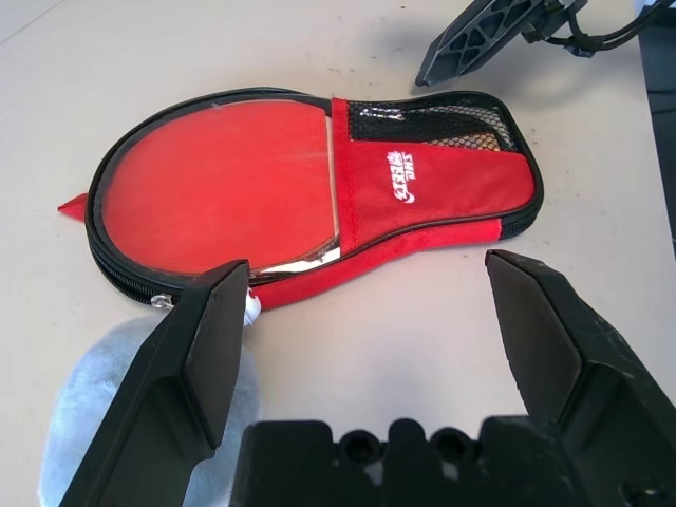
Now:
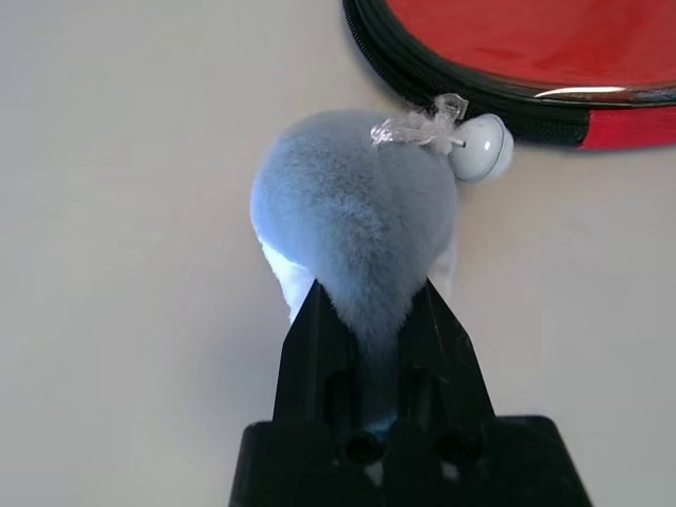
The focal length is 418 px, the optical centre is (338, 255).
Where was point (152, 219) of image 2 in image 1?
[34, 388]
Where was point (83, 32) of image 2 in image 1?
out of view
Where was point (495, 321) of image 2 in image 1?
hidden
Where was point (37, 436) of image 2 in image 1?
out of view
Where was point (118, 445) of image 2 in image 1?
out of view
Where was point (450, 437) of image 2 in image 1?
on the gripper
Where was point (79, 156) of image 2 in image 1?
out of view
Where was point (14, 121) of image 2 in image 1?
out of view
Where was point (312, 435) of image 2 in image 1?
on the gripper
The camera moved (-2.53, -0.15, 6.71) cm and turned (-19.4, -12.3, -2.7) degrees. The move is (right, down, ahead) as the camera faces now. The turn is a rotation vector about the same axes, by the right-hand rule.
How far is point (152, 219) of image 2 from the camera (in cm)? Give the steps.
In image 1: (34, 388)
Lens distortion: small
With the camera's turn undone = (34, 388) rotated by (19.4, 12.3, 2.7) degrees = (161, 225)
Parallax in x = 161 − 152 = 9 px, too small to triangulate
Estimated depth ≈ 17.8 cm
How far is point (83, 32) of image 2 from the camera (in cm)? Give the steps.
In image 1: out of view, so can't triangulate
Estimated depth ≈ 21.7 cm
